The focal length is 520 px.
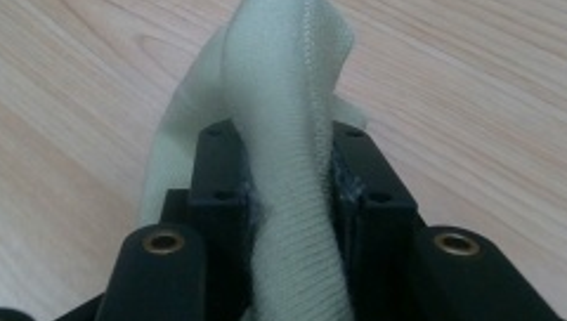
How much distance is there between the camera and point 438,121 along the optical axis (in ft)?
0.521

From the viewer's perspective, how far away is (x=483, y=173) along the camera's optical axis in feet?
0.494

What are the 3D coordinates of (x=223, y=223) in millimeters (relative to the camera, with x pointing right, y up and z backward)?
(-9, -9, -76)

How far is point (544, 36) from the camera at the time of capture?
178mm

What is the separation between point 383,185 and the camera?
0.082m

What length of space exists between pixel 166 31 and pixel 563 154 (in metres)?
0.128

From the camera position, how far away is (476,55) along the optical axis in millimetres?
172

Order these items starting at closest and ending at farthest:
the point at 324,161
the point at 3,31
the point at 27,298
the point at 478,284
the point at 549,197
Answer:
the point at 478,284, the point at 324,161, the point at 27,298, the point at 549,197, the point at 3,31

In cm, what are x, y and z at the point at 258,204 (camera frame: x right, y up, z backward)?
(-0.4, -0.7, -8.6)

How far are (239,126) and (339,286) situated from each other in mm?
35

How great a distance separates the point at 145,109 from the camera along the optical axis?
156 mm

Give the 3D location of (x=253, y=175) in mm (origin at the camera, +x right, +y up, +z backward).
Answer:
(-5, -3, -89)

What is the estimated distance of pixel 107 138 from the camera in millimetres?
150

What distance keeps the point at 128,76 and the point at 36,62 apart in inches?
1.29

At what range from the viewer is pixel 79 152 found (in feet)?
0.482

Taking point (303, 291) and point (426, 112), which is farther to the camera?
point (426, 112)

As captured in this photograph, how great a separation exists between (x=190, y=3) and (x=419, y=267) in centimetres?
13.9

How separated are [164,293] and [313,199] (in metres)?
0.033

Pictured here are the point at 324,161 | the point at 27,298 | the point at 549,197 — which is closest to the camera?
the point at 324,161

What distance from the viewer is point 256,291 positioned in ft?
0.263

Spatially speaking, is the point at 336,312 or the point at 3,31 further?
the point at 3,31

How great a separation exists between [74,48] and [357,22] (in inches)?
3.82

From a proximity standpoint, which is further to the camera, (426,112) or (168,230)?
(426,112)
